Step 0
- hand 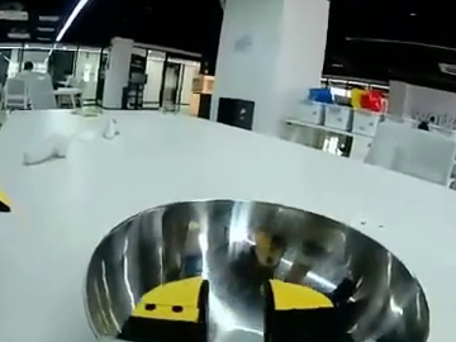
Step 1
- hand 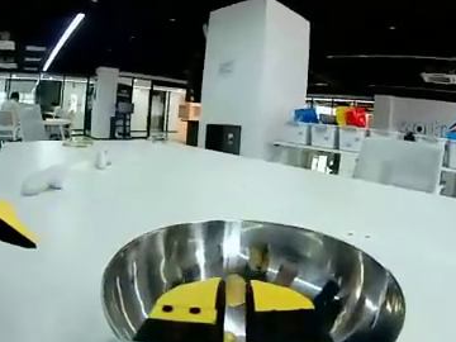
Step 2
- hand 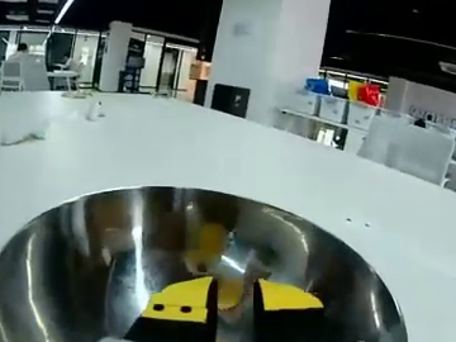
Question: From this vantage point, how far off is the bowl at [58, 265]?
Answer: Looks like 13.1 cm.

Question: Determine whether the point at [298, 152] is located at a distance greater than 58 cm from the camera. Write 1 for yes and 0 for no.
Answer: 1

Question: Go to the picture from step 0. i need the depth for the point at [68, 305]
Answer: 18.3 cm or so.

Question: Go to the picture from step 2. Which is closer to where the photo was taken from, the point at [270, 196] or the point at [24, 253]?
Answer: The point at [24, 253] is closest.

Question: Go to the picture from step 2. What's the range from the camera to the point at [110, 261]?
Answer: Somewhere near 16.2 cm.

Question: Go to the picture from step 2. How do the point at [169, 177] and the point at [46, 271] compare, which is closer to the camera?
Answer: The point at [46, 271], I think.

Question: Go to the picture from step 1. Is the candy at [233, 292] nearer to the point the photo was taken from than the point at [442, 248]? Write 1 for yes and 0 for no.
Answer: 1

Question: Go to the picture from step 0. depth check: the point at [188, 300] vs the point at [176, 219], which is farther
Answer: The point at [176, 219] is farther.

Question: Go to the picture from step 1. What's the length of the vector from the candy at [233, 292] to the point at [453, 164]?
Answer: About 226.4 cm.

